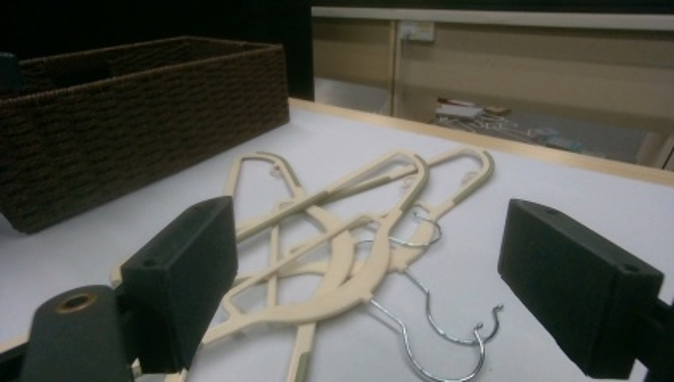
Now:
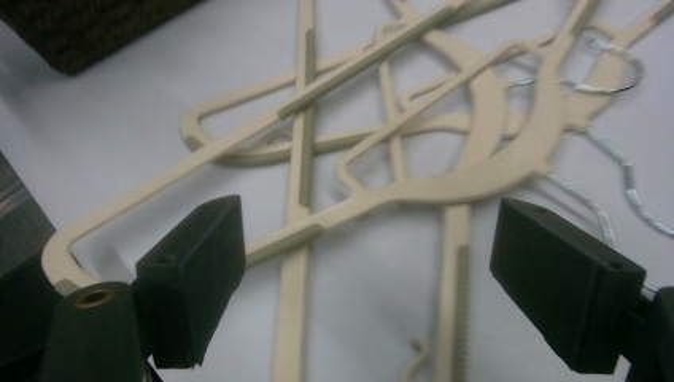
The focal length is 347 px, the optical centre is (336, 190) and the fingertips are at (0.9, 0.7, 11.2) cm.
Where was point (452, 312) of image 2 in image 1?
out of view
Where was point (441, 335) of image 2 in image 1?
out of view
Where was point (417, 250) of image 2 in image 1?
[275, 361]
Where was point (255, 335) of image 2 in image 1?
out of view
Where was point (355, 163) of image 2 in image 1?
[239, 296]
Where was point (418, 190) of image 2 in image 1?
[280, 313]
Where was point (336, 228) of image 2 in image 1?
[214, 343]
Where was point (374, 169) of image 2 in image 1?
[255, 302]
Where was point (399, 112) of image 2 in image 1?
[278, 260]
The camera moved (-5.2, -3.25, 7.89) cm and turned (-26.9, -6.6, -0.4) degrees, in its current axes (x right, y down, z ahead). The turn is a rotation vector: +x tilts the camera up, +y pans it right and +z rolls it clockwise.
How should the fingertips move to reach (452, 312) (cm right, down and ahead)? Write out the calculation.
Match in image 1: out of view, so can't triangulate
Estimated depth ~ 14.7 cm
Right of the camera = (x - centre x) * depth / focal length = (452 - 336) * 14.7 / 347 = 4.9 cm
Down from the camera = (y - centre y) * depth / focal length = (312 - 190) * 14.7 / 347 = 5.2 cm
Offset = (right, down, depth) - fingertips = (4.9, 5.2, 14.7) - (0.9, 0.7, 11.2) = (4.0, 4.5, 3.5) cm
If I closed now, would that point be between the fingertips? no
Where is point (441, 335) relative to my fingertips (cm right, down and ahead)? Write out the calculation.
Match in image 1: out of view, so can't triangulate
Estimated depth ~ 14.3 cm
Right of the camera = (x - centre x) * depth / focal length = (441 - 336) * 14.3 / 347 = 4.3 cm
Down from the camera = (y - centre y) * depth / focal length = (335 - 190) * 14.3 / 347 = 6.0 cm
Offset = (right, down, depth) - fingertips = (4.3, 6.0, 14.3) - (0.9, 0.7, 11.2) = (3.4, 5.3, 3.1) cm
If I closed now, would that point be between the fingertips? no
